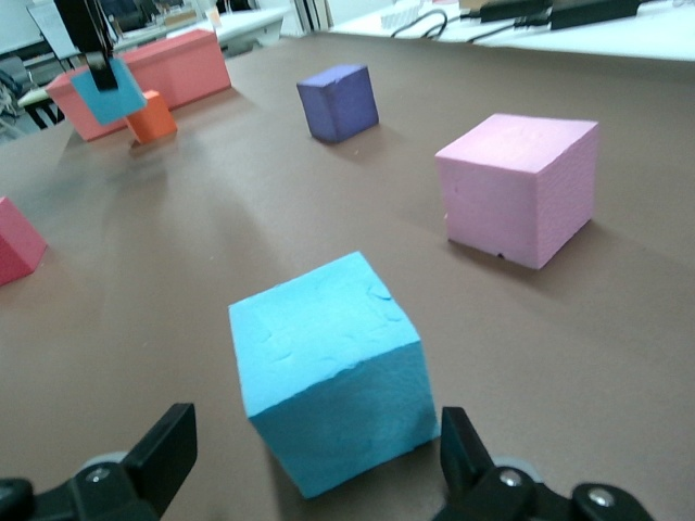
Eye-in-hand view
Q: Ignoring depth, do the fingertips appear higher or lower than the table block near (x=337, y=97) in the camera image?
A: lower
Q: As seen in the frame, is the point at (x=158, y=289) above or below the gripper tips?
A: above
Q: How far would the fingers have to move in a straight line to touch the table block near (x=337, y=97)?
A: roughly 0.364 meters
